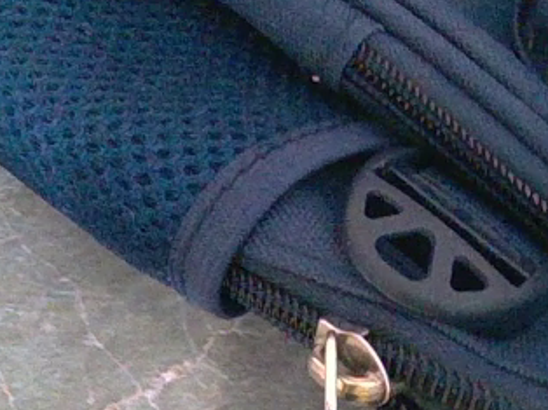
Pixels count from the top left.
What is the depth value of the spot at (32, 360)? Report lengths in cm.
15.9 centimeters
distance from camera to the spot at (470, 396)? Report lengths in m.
0.088 meters
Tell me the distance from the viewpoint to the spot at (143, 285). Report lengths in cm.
16.6 centimeters
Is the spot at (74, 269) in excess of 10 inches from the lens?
no
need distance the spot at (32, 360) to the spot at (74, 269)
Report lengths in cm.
2.3 centimeters
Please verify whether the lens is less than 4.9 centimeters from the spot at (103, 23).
no
